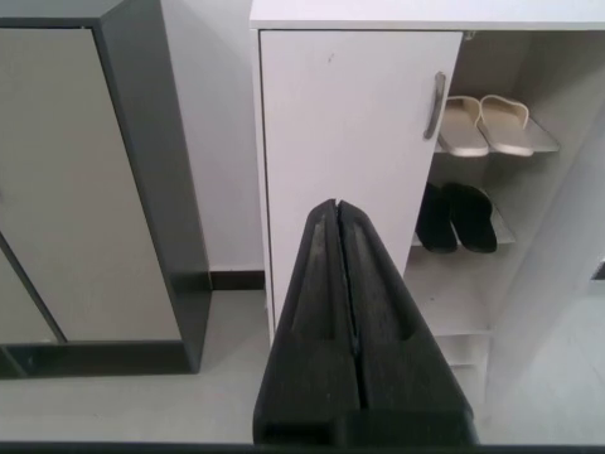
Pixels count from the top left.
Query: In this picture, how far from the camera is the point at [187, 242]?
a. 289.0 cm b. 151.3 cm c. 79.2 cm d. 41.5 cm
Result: c.
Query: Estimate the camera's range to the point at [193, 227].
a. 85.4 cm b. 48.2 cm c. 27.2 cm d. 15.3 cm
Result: a.
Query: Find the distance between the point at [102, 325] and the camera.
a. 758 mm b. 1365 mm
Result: a.
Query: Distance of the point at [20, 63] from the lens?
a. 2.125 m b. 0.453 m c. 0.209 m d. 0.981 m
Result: b.
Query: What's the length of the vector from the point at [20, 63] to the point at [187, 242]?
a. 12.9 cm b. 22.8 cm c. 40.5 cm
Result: c.
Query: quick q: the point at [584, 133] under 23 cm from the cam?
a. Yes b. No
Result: b.
